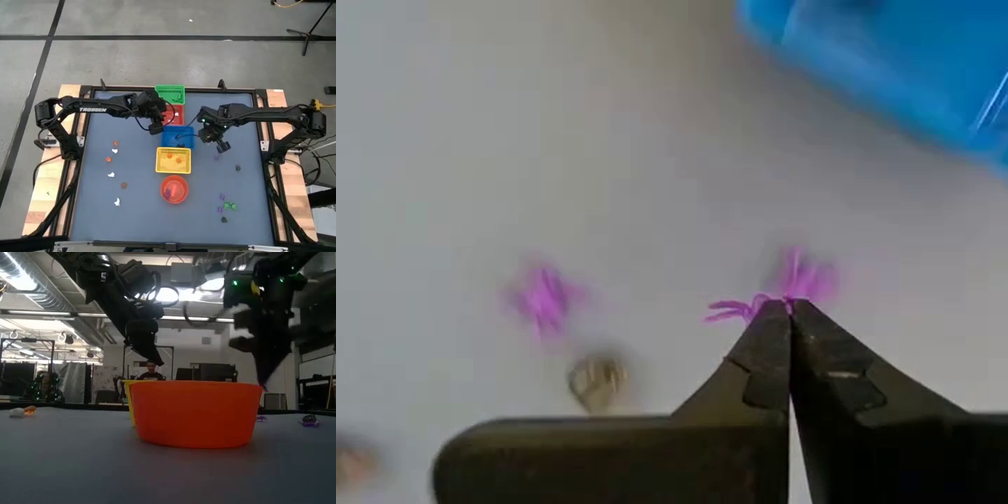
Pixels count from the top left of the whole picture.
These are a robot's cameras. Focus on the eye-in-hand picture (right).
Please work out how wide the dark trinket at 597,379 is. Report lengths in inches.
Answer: Probably around 0.8 inches.
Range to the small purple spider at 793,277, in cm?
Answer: It's 18.1 centimeters away.
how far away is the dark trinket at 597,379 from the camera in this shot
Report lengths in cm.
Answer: The camera is 18.0 centimeters from the dark trinket at 597,379.
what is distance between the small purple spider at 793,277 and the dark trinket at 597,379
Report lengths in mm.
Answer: They're about 87 millimeters apart.
